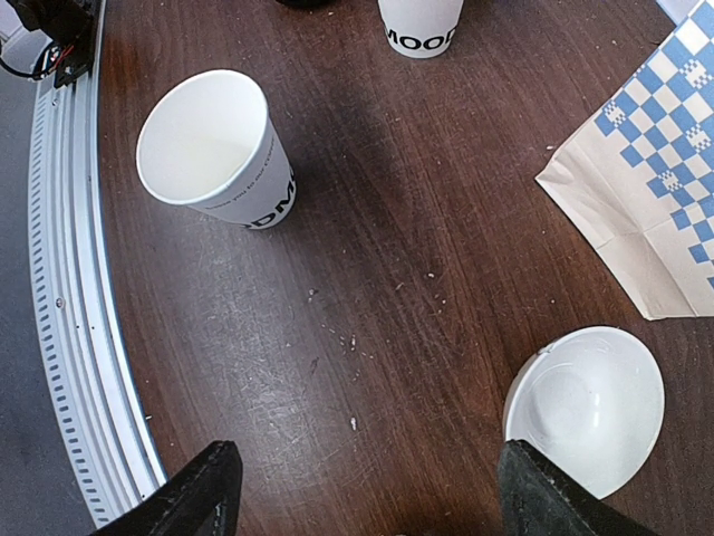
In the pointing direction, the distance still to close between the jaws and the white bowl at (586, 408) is 4.4 inches.
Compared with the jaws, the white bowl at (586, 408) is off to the right.
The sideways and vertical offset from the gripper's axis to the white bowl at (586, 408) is 6.5 inches to the right and 4.1 inches down.
